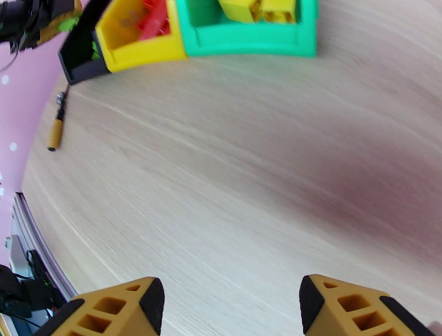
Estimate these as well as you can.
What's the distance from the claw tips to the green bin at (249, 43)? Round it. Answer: 18 centimetres
